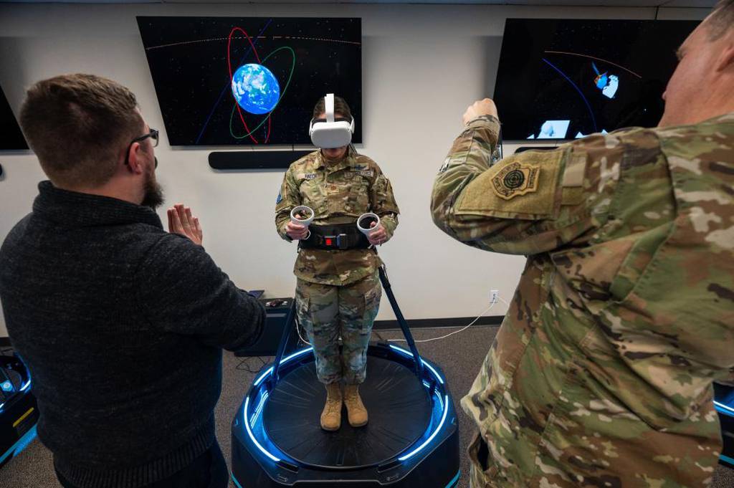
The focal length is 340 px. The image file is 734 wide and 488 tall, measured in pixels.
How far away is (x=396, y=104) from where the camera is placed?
2.61 m

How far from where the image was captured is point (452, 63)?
8.36ft

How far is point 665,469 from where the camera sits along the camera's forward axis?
674 millimetres

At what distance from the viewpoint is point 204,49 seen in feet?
7.49

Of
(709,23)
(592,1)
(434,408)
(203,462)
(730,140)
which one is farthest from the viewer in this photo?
(592,1)

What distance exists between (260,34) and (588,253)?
2.43m

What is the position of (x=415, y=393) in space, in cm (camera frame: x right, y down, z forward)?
(31, 95, 215)

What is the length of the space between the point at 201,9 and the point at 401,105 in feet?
4.98

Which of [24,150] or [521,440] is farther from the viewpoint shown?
[24,150]

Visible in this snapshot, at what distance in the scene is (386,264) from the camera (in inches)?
118

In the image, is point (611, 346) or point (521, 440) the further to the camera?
point (521, 440)

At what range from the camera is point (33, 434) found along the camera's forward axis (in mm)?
2059

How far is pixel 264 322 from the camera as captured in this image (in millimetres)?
950

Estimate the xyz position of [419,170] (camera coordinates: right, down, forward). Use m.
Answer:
(0.43, -0.60, 2.79)

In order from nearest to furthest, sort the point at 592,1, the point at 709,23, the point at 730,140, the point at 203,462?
the point at 730,140
the point at 709,23
the point at 203,462
the point at 592,1

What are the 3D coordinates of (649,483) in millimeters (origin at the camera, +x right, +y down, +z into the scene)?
(564, 478, 680)

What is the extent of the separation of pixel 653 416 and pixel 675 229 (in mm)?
370

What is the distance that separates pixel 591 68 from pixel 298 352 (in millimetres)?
2939

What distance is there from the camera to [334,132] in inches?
62.9

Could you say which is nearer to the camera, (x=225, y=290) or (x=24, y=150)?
(x=225, y=290)

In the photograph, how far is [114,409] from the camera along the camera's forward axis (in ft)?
2.61

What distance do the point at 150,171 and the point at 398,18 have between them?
2225 mm

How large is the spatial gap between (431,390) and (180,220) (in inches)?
70.7
